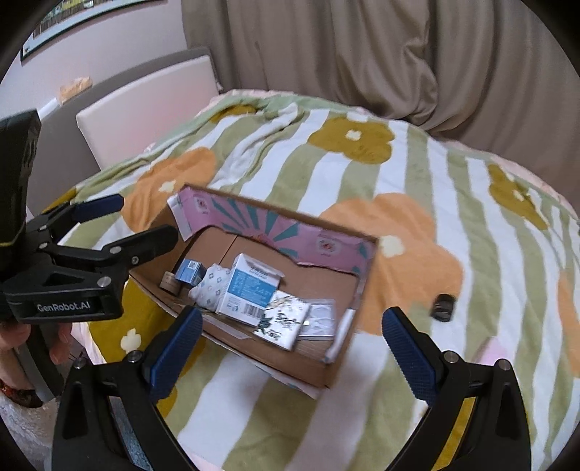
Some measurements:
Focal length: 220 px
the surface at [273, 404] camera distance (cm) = 22.8
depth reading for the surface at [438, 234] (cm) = 34.8
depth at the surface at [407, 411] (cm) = 20.0
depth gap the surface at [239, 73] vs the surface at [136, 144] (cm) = 24.0
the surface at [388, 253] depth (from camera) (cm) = 33.2
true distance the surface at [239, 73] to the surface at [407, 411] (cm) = 135.9
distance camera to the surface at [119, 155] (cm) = 58.9
